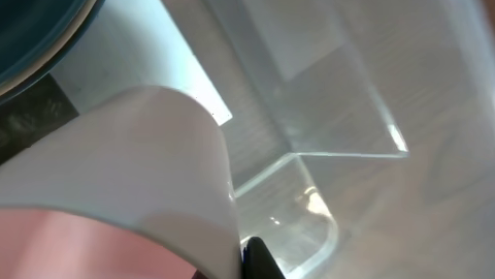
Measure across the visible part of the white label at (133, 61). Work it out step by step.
Real size ≈ 7.1 cm
Opposite edges: (71, 100), (180, 33)
Size in the image = sqrt((180 - 71)^2 + (100 - 33)^2) = 128 px
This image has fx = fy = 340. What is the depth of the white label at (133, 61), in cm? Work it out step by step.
Distance = focal length * real size / size in the image = 340 * 7.1 / 128 = 18.9 cm
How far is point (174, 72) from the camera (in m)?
0.196
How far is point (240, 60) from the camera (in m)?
0.209
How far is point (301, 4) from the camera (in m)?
0.219
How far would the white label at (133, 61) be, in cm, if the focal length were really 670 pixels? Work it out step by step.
Distance = focal length * real size / size in the image = 670 * 7.1 / 128 = 37.2 cm
